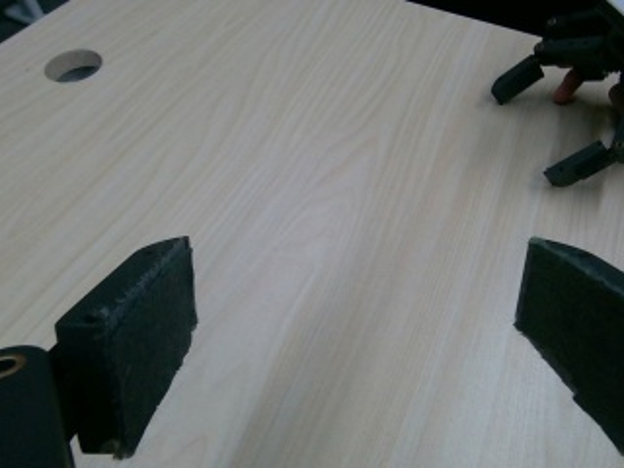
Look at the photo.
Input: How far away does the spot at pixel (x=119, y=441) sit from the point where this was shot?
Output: 67 mm
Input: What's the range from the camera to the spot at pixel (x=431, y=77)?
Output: 383 mm
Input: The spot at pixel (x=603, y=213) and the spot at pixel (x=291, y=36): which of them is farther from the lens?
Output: the spot at pixel (x=291, y=36)
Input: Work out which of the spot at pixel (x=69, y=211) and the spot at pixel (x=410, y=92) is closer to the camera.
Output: the spot at pixel (x=69, y=211)
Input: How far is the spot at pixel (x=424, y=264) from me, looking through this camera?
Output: 273 mm
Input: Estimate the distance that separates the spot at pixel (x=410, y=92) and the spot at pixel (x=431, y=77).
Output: 32 mm
